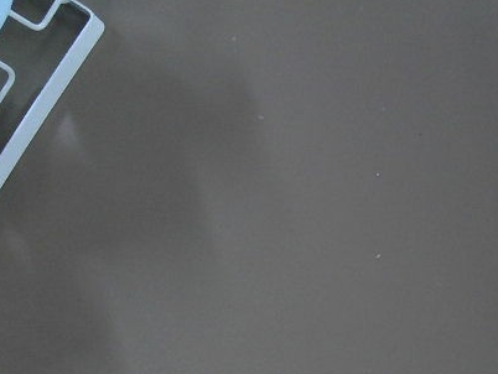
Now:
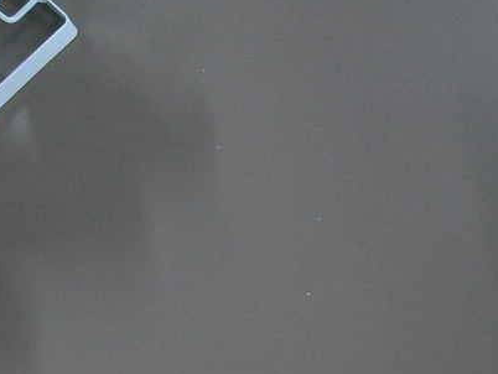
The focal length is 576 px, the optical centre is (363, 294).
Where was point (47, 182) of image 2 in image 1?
[101, 184]
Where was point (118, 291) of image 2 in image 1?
[185, 283]
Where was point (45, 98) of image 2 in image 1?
[85, 100]
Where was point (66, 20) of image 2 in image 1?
[90, 15]
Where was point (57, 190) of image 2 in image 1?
[111, 190]
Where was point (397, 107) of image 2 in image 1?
[445, 33]
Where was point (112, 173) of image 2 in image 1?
[160, 164]
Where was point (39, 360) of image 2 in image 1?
[122, 363]
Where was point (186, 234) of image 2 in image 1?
[243, 214]
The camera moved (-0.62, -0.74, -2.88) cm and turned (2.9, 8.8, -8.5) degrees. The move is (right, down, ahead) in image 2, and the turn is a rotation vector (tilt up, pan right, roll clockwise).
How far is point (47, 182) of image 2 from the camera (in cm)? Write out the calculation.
In image 1: (101, 184)
Lens distortion: small
With the camera's turn undone = (101, 184) rotated by (-2.9, -8.8, 8.5) degrees = (8, 159)
Disparity in x = 8 - 47 = -39 px
Pixels from centre = 8 - 363 = -355 px
Depth = (focal length · move right - pixels from centre · move ahead) / disparity = (576 · (-0.62) - (-355) · (-2.88)) / (-39) = (-357.12 - 1022.4) / (-39) = -1379.52 / (-39) = 35.4 cm
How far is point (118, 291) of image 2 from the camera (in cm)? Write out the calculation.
In image 1: (185, 283)
Lens distortion: small
With the camera's turn undone = (185, 283) rotated by (-2.9, -8.8, 8.5) degrees = (85, 278)
Disparity in x = 85 - 118 = -33 px
Pixels from centre = 85 - 363 = -278 px
Depth = (focal length · move right - pixels from centre · move ahead) / disparity = (576 · (-0.62) - (-278) · (-2.88)) / (-33) = (-357.12 - 800.64) / (-33) = -1157.76 / (-33) = 35.1 cm
